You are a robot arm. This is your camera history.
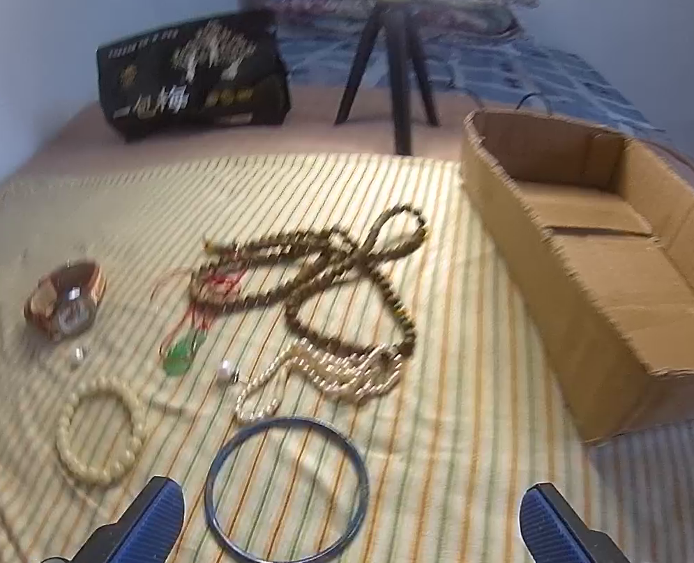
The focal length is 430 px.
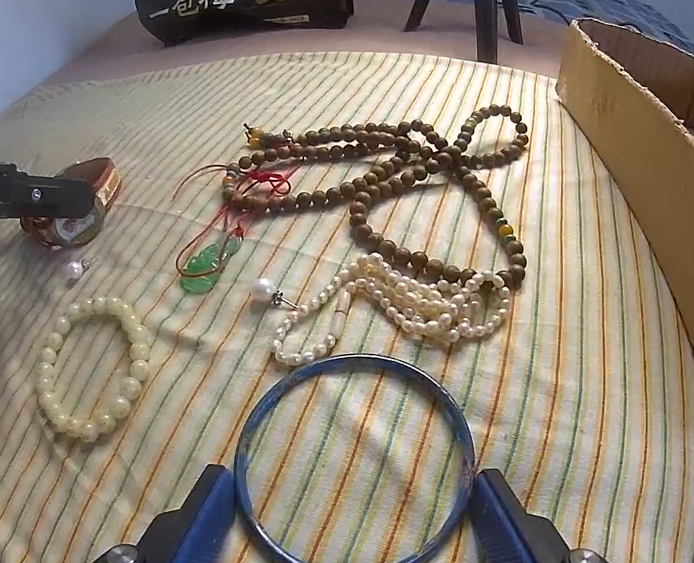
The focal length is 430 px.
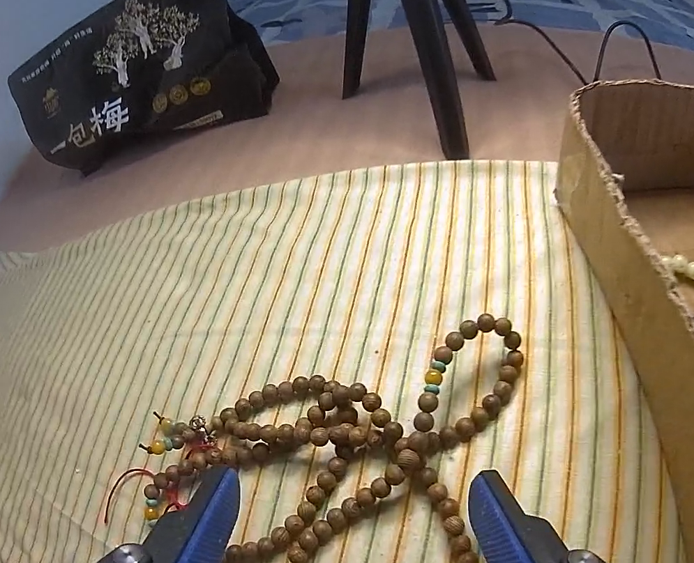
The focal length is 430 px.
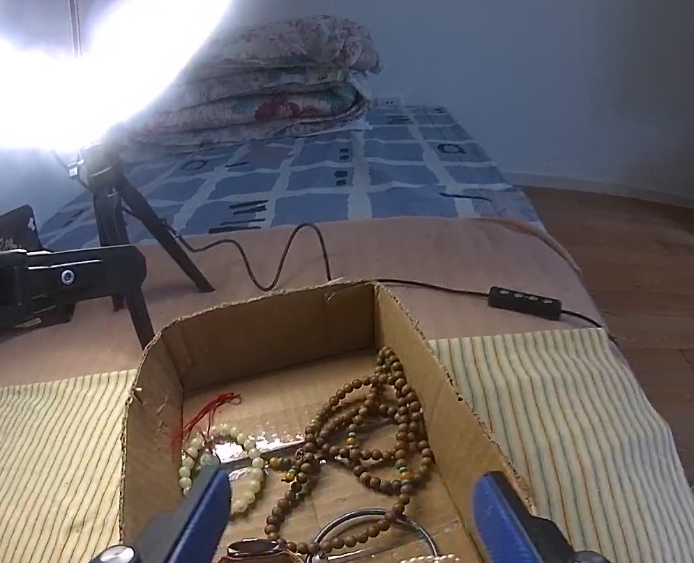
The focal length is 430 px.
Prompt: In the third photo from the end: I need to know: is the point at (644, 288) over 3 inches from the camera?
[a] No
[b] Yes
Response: b

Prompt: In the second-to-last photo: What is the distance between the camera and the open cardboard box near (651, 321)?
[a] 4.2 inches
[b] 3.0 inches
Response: a

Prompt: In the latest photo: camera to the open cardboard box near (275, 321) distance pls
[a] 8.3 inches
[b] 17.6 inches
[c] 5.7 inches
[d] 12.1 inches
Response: d

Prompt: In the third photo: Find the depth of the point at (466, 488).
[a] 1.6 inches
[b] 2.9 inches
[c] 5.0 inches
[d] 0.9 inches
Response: c

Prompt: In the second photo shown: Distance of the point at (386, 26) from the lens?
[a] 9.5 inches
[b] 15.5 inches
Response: b

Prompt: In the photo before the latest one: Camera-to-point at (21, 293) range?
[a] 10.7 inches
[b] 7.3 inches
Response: a

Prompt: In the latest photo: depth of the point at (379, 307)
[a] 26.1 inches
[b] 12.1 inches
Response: b

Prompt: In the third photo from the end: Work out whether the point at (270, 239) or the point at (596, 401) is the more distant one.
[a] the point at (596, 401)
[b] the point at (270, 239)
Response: b

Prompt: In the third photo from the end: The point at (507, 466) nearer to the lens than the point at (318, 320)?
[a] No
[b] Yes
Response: b

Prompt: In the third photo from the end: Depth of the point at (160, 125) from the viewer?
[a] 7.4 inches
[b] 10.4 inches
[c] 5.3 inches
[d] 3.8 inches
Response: b

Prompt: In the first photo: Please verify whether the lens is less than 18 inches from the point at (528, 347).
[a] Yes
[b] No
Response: a

